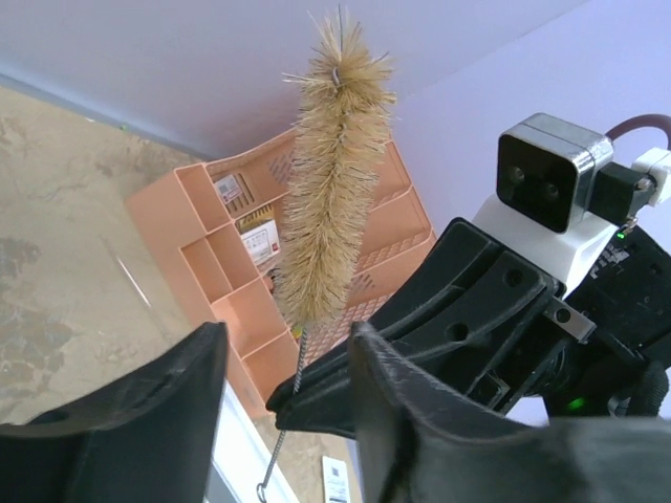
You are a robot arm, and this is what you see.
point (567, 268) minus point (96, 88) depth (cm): -33.0
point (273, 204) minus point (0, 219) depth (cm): 39.3
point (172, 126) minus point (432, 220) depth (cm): -14.0
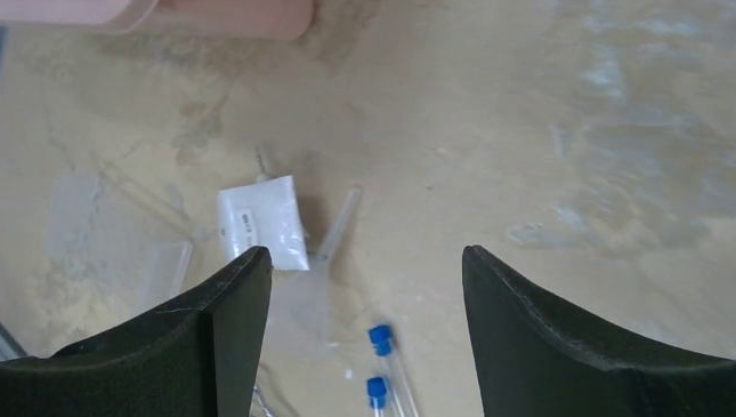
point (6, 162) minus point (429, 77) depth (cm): 22.9
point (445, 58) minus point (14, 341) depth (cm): -25.4
